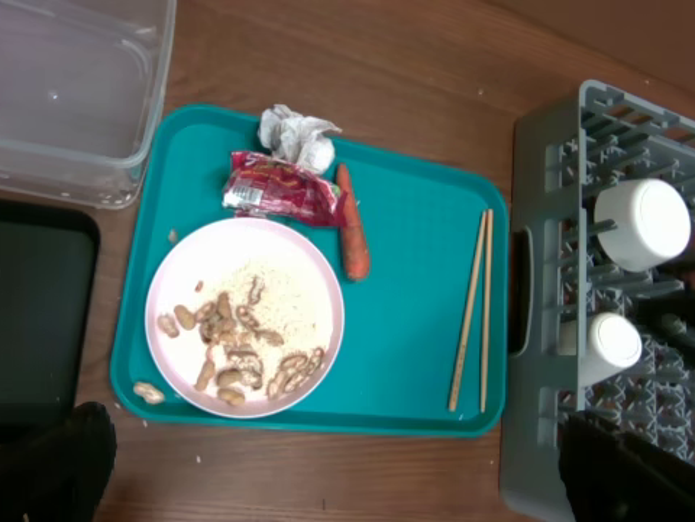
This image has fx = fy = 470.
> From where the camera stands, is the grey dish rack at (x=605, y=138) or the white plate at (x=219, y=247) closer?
the white plate
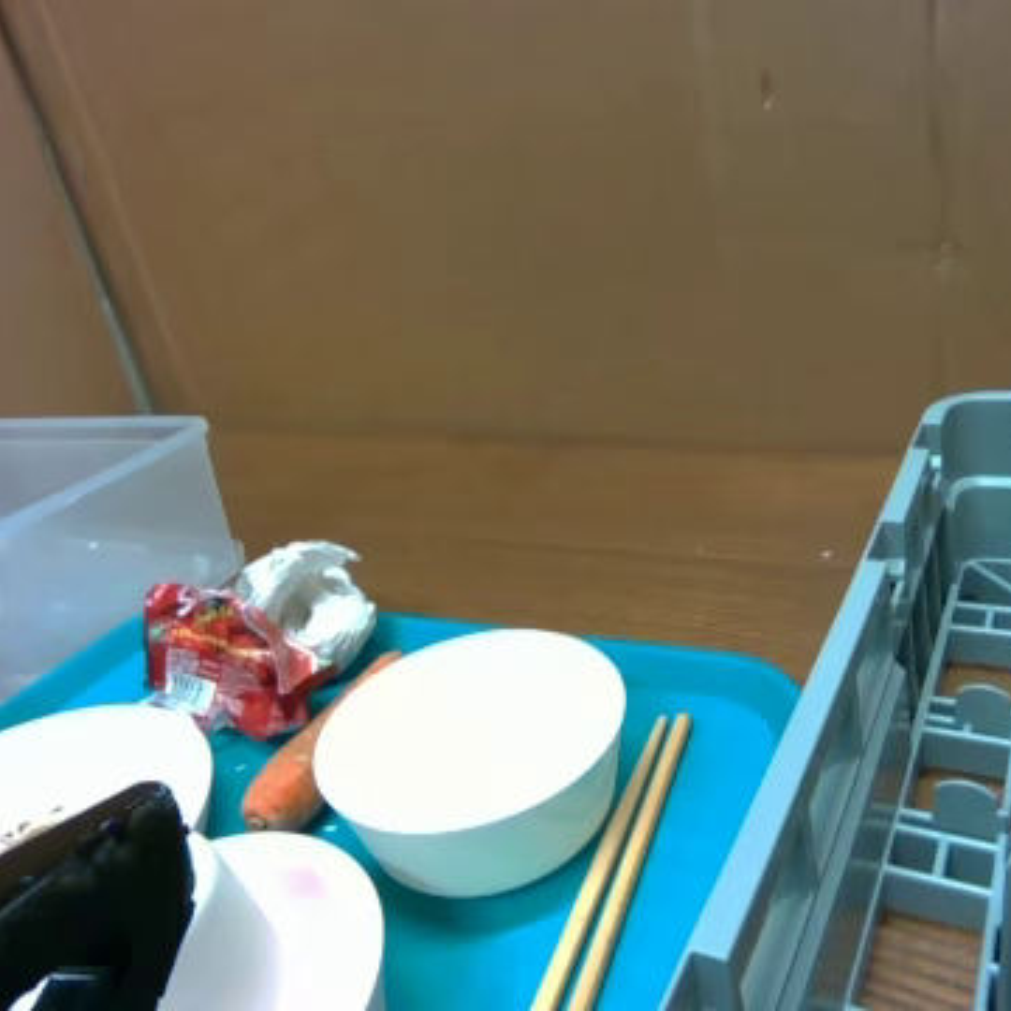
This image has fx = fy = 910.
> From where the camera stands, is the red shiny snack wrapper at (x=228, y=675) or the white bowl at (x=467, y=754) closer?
the white bowl
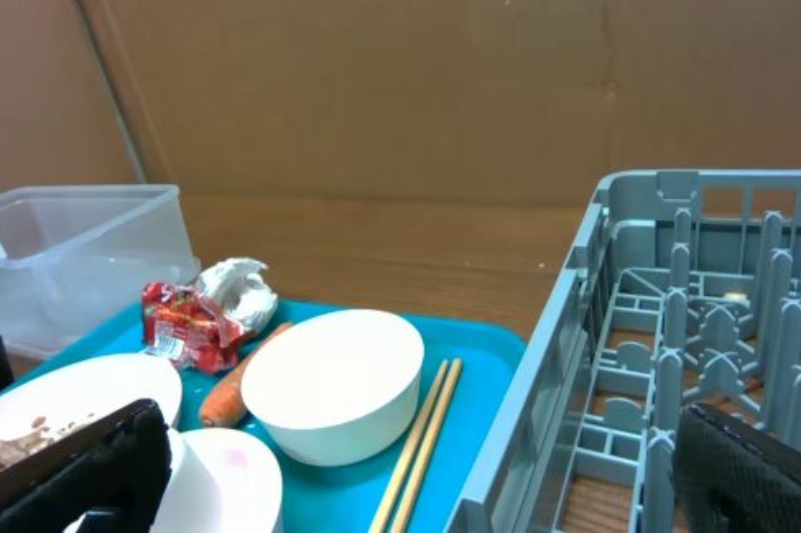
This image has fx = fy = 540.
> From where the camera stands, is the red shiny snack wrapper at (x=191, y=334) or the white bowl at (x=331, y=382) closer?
the white bowl
